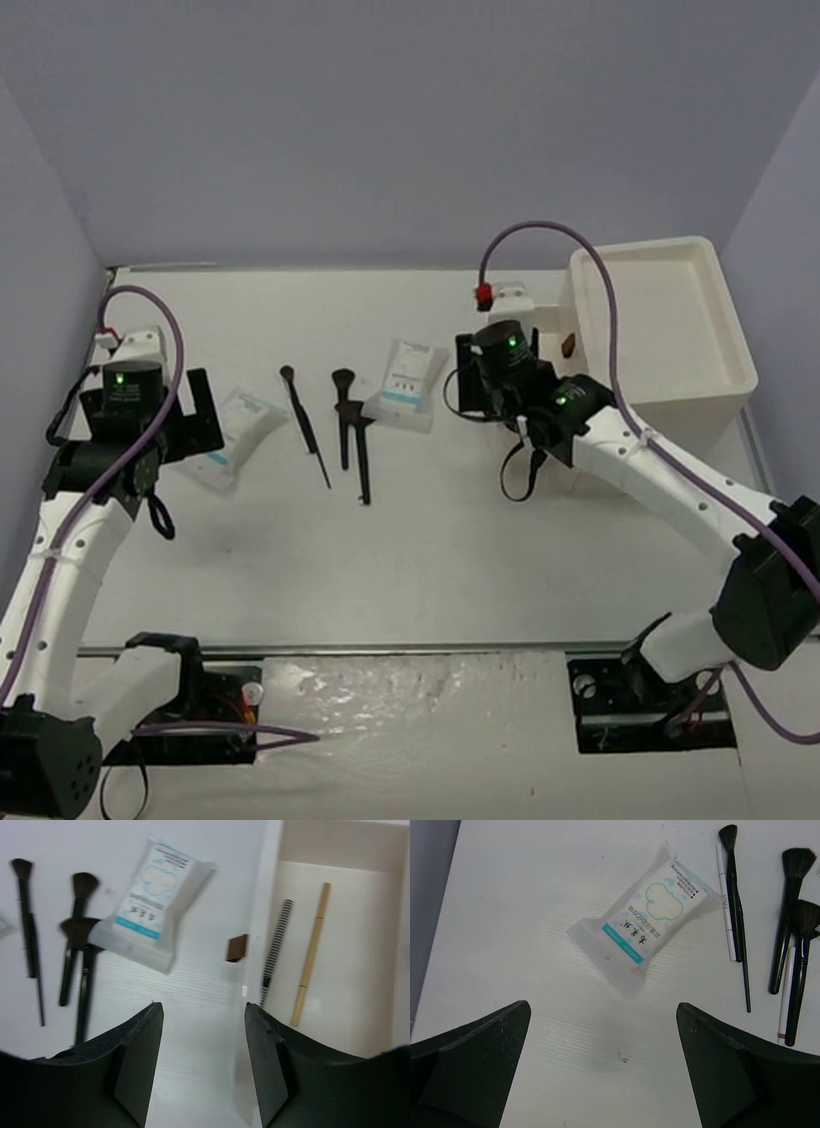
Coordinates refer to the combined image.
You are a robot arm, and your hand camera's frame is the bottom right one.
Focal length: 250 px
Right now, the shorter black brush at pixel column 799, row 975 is 0.297 m from the gripper tips.
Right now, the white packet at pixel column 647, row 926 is 0.161 m from the gripper tips.
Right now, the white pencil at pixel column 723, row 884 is 0.268 m from the gripper tips.
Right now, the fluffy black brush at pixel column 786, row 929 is 0.291 m from the gripper tips.
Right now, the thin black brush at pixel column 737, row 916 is 0.257 m from the gripper tips.
